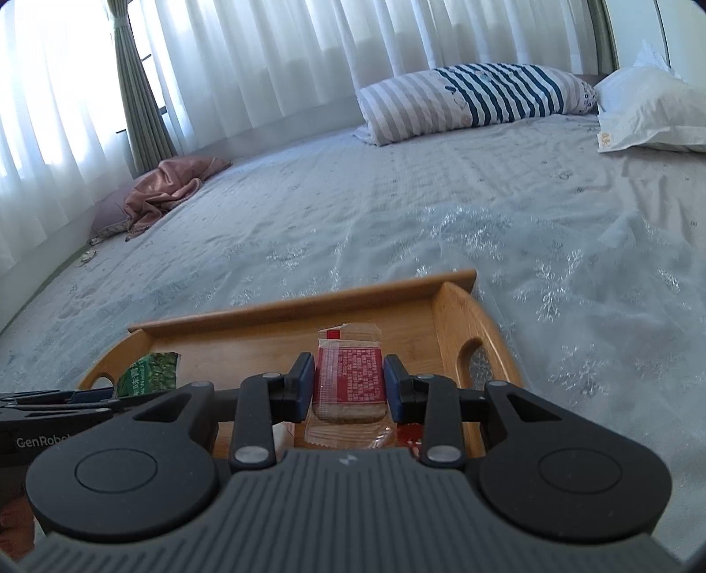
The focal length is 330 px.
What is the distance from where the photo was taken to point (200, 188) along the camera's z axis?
1.108 m

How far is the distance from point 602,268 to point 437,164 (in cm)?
48.1

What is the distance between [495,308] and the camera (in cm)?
23.9

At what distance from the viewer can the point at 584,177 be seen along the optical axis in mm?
430

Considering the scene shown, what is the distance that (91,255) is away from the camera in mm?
861

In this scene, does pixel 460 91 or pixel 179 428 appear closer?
pixel 179 428

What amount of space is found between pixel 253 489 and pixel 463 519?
0.113 feet

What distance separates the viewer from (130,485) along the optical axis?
4.0 cm

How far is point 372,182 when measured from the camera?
62.1cm

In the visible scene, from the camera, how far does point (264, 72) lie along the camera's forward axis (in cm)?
124.4

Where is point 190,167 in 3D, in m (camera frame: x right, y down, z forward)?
(-0.680, -0.486, 1.227)

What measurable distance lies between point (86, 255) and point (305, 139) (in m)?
1.035

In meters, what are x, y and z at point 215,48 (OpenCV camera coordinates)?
(-0.633, -1.098, 1.166)

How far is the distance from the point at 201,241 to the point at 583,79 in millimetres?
1696

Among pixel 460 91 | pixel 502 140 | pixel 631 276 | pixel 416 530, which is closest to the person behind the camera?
pixel 416 530

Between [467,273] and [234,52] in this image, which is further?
[234,52]

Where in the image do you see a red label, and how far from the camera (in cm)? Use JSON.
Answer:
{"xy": [349, 379], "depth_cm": 12.7}

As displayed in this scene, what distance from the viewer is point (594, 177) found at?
0.421m
